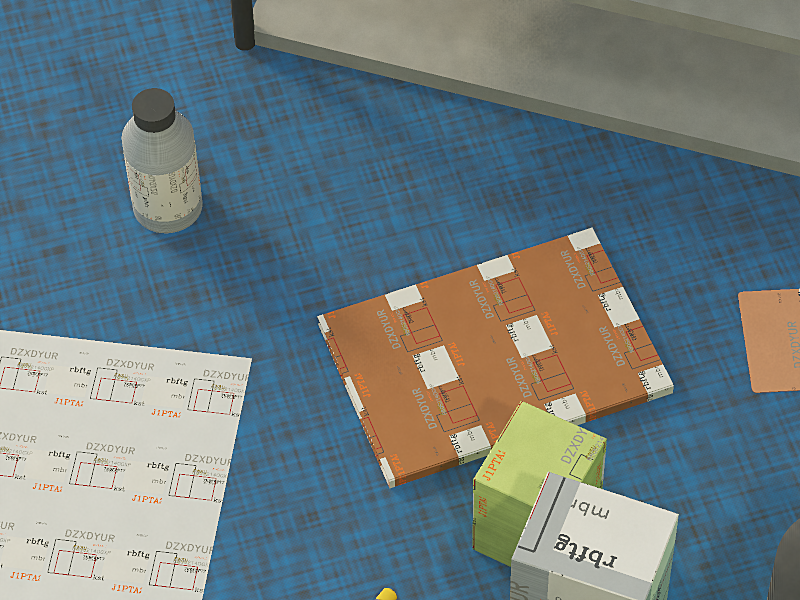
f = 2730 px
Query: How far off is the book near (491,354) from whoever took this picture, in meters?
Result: around 1.94 metres
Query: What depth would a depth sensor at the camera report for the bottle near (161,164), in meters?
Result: around 1.94 metres
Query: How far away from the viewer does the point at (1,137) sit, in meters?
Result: around 2.07 metres
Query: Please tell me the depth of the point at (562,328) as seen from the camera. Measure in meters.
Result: around 1.95 metres
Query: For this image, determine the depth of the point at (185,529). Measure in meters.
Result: around 1.87 metres
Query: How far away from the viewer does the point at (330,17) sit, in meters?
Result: around 2.10 metres
